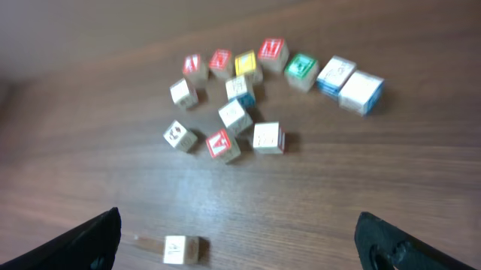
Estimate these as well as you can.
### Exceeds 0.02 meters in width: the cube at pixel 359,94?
yes

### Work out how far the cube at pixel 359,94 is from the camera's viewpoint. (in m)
0.254 meters

